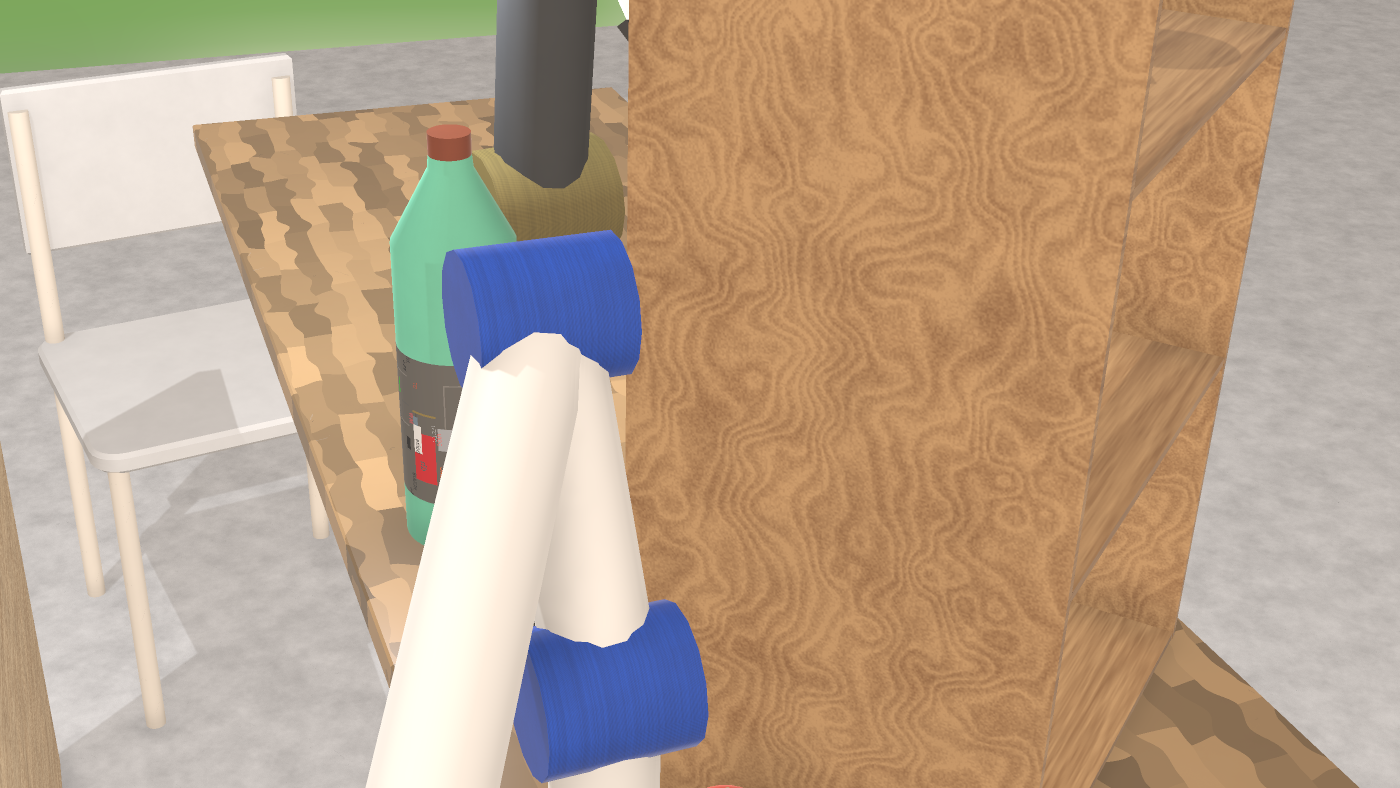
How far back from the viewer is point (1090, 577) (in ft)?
3.968

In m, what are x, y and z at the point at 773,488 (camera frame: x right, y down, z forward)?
(0.039, 0.050, 0.909)

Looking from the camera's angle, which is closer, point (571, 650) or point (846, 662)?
point (571, 650)

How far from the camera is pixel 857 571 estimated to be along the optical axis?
2.967ft

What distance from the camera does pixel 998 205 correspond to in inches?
30.73

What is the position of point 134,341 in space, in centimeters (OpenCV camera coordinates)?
(-85.5, -7.9, 259.5)

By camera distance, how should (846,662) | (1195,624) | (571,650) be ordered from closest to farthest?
(571,650), (846,662), (1195,624)

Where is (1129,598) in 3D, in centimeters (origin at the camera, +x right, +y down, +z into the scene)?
(30.1, 14.3, 120.1)

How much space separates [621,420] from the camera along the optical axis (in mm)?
1457

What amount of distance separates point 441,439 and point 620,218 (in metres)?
0.360

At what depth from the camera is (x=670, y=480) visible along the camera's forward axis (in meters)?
0.942

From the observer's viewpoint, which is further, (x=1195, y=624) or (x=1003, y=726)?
(x=1195, y=624)

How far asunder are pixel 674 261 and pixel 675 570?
7.40 inches

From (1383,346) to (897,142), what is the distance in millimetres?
3291

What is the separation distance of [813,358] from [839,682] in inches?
7.61

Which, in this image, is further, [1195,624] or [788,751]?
[1195,624]

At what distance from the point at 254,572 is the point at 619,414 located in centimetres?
158.4

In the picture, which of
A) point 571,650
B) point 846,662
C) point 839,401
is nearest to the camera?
point 571,650

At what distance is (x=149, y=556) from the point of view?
290.5 centimetres

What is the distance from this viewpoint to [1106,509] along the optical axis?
3.037ft

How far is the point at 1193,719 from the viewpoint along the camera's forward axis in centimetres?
111.9

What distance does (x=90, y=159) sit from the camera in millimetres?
2506

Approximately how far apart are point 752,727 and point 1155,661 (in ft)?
1.084
